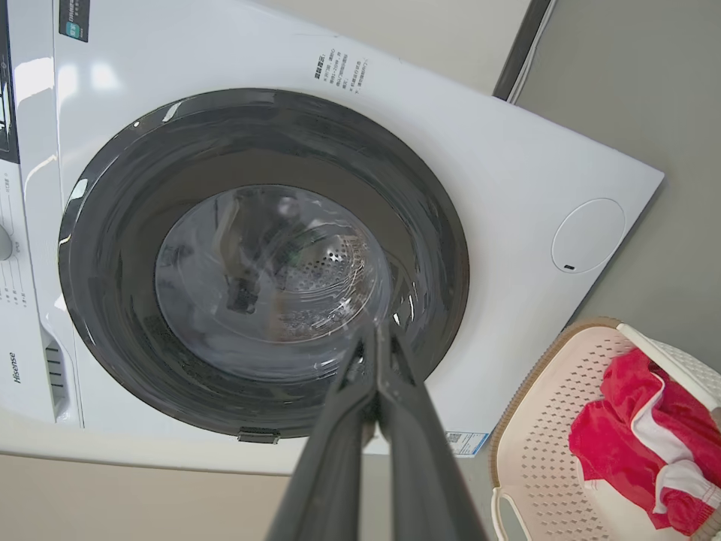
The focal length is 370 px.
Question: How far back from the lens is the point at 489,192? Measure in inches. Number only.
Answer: 18.4

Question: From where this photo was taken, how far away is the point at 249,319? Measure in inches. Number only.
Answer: 22.3

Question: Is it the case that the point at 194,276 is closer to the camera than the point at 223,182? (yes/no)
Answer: No

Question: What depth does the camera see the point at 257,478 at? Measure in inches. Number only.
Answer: 58.3

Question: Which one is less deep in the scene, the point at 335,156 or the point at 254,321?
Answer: point at 335,156

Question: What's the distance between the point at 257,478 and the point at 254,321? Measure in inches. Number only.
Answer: 48.0

